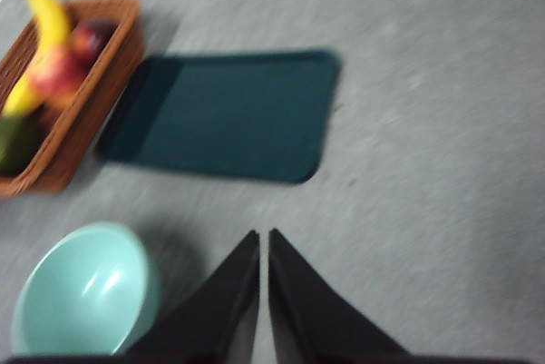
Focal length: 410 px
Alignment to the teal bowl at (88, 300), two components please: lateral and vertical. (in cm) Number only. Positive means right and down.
(-15.7, 19.3)

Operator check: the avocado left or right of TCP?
left

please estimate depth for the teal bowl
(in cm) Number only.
37.1

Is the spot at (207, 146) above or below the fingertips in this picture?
above

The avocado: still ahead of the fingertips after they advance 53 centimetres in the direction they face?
no

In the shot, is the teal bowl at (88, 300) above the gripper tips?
no

